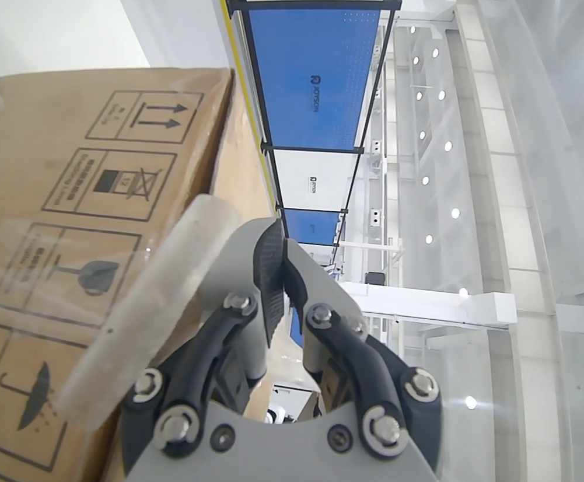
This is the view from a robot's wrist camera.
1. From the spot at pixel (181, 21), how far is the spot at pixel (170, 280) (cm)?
179.9 centimetres
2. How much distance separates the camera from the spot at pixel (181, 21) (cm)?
137.3 centimetres
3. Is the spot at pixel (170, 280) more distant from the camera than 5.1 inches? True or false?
false
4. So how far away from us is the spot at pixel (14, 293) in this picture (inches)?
3.5 inches
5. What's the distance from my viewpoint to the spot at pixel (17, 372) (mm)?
76 millimetres
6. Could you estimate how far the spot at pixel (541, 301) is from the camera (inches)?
147.1 inches
